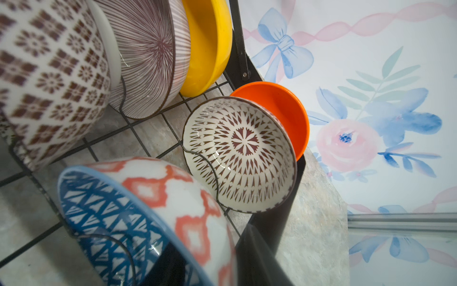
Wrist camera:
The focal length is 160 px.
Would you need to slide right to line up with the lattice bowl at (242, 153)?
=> yes
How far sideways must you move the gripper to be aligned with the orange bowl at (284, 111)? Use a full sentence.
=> The side-to-side move that centers the gripper on the orange bowl at (284, 111) is 87 mm right.
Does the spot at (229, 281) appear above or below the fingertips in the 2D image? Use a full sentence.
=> The spot at (229, 281) appears below the fingertips in the 2D image.
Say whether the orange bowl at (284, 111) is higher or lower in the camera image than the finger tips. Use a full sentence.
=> In the camera image, the orange bowl at (284, 111) appears higher than the finger tips.
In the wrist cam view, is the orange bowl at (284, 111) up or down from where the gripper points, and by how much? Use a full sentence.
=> Relative to where the jaws point in the wrist view, the orange bowl at (284, 111) is 32 mm up.
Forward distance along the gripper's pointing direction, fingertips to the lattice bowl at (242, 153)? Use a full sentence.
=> Along the gripper's pointing direction, the lattice bowl at (242, 153) lies ahead of the fingertips by 102 mm.
